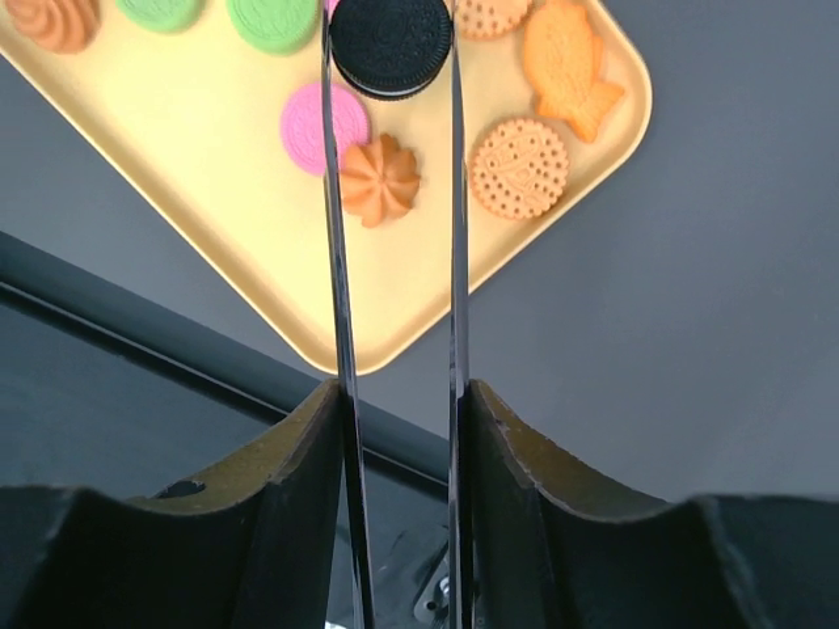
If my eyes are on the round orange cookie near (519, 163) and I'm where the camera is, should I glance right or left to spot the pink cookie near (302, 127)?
left

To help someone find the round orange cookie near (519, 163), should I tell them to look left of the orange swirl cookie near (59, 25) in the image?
no

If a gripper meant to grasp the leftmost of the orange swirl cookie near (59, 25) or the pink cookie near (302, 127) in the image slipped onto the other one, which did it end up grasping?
the pink cookie

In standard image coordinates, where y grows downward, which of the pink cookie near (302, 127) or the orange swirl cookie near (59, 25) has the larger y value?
the pink cookie

